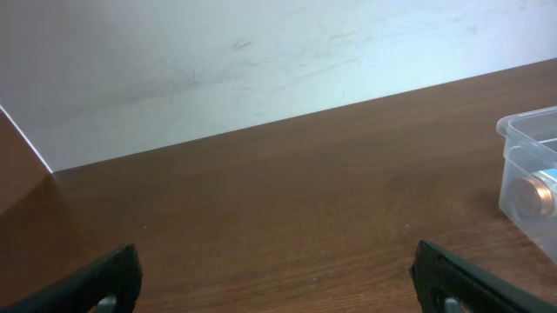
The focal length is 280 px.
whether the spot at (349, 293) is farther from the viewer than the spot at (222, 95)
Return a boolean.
False
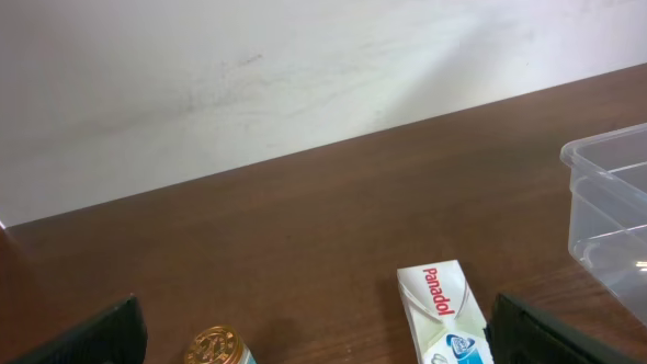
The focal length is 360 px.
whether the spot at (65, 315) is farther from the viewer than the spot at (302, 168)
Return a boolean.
False
